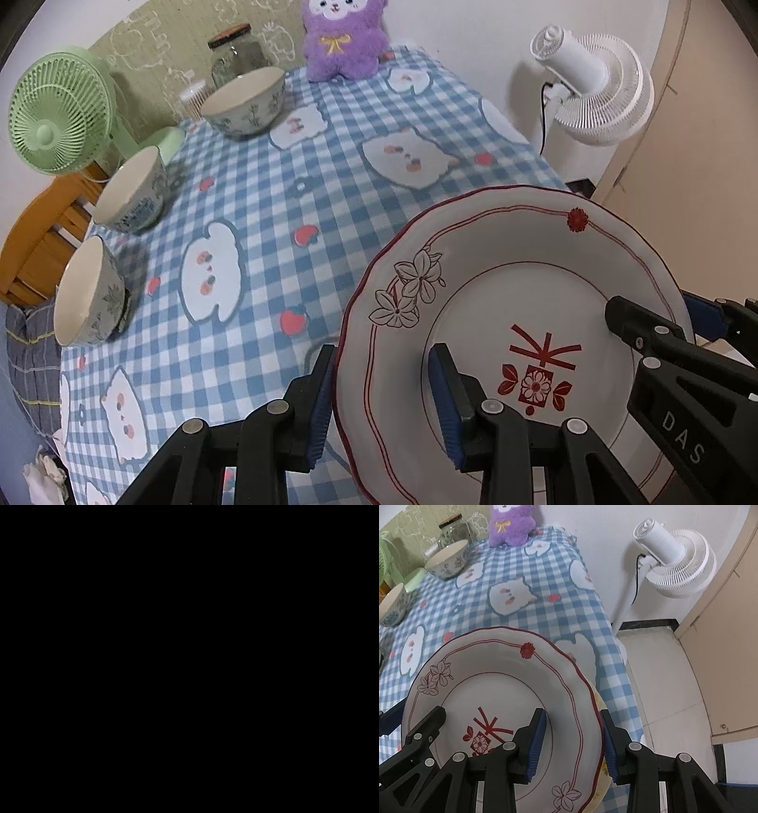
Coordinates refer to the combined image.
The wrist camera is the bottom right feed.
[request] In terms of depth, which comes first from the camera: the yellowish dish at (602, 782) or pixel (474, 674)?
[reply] The yellowish dish at (602, 782)
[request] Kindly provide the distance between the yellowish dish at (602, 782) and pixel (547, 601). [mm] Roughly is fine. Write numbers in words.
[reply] Two hundred fifty-three millimetres
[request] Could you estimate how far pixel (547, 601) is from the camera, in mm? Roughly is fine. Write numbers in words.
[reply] Two hundred sixty-four millimetres
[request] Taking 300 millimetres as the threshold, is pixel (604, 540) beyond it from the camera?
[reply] Yep
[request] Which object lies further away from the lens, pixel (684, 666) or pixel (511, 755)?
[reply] Pixel (684, 666)
